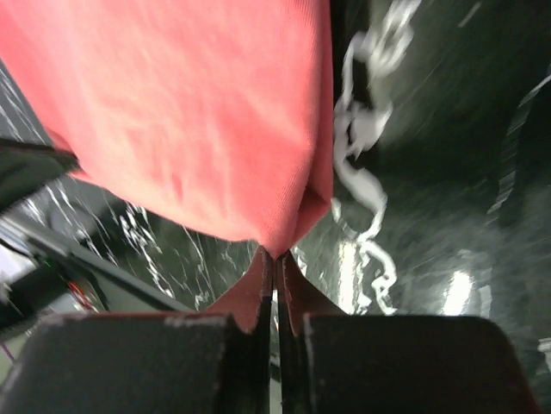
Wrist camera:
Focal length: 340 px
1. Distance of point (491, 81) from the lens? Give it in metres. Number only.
0.104
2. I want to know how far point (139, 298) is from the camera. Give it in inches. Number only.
15.6
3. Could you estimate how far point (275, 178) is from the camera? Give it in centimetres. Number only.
14.5
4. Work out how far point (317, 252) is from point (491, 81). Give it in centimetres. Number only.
11.4
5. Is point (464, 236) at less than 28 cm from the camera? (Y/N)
Y.
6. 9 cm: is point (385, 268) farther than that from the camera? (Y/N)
Y.
